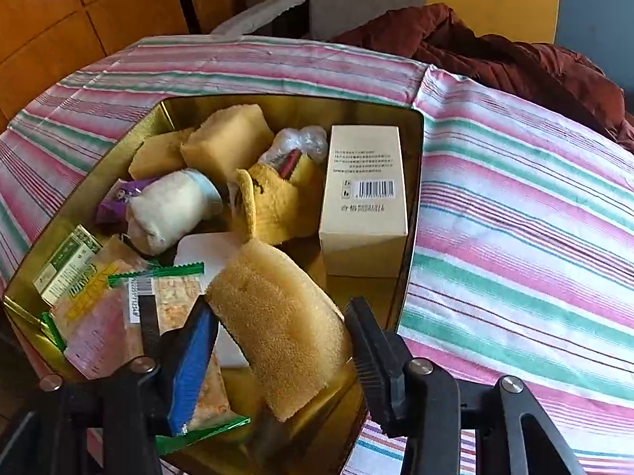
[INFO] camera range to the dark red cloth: 36.4 cm.
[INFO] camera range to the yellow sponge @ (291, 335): 9.4 cm.
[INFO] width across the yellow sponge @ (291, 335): 3.2 cm.
